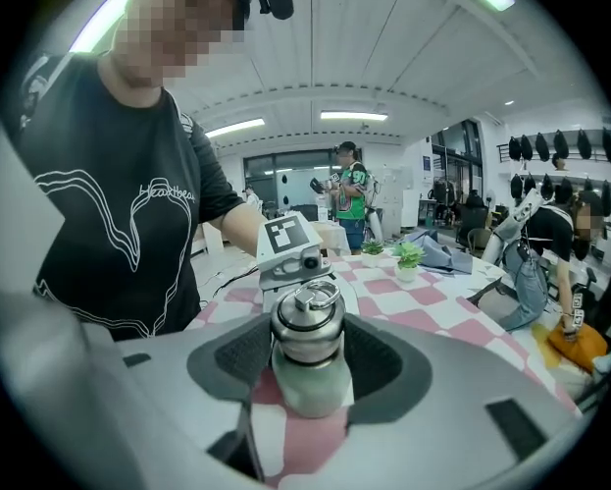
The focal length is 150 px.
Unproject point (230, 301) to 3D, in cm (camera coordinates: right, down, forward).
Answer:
(-17.8, 13.6, 32.0)

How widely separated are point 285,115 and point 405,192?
3.426m

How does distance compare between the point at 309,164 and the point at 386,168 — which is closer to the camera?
the point at 386,168

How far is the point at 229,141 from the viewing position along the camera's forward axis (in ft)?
10.632

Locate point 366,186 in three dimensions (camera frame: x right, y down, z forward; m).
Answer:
(0.621, -0.603, 1.390)

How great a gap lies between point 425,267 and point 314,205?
6.532ft

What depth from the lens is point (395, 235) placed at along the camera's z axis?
12.058ft

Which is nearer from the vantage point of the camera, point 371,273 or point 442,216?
point 371,273

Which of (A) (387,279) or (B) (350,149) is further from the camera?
(B) (350,149)

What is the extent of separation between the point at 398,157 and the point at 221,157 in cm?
527.2

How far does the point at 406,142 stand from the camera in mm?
3135

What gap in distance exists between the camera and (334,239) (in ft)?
4.461

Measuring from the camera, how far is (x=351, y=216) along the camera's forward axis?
1.476m

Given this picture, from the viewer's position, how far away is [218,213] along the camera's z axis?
33.4cm

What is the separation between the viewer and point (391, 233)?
367.3 cm

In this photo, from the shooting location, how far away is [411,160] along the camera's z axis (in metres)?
3.397

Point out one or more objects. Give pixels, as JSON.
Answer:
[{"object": "steel lid", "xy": [308, 318]}]

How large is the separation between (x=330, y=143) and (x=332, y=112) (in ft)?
6.061
